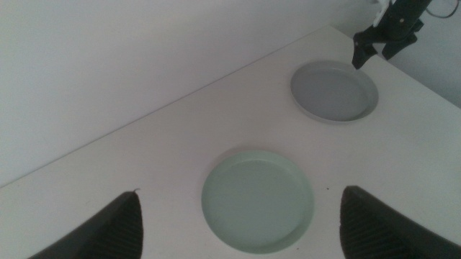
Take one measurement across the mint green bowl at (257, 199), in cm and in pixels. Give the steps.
Physical size ≈ 19.0 cm
Edges: (201, 202), (313, 202)
Size in the image = 313 - 201 = 112 px
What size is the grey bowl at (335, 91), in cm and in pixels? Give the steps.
Physical size ≈ 18.9 cm
Edges: (290, 82), (377, 98)
Size in the image = √((377 - 290)² + (98 - 82)²) = 88 px
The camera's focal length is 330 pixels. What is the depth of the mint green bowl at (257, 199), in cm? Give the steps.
Distance from the camera = focal length · physical size / size in the image = 330 · 19.0 / 112 = 56.0 cm
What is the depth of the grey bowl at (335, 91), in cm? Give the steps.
Distance from the camera = focal length · physical size / size in the image = 330 · 18.9 / 88 = 70.9 cm
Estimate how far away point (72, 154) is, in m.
0.637
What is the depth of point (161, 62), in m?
0.636
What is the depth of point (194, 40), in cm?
65.3
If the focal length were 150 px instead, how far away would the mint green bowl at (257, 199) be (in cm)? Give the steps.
Distance from the camera = focal length · physical size / size in the image = 150 · 19.0 / 112 = 25.4 cm
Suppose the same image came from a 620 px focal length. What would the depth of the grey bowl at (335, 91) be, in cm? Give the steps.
Distance from the camera = focal length · physical size / size in the image = 620 · 18.9 / 88 = 133.2 cm
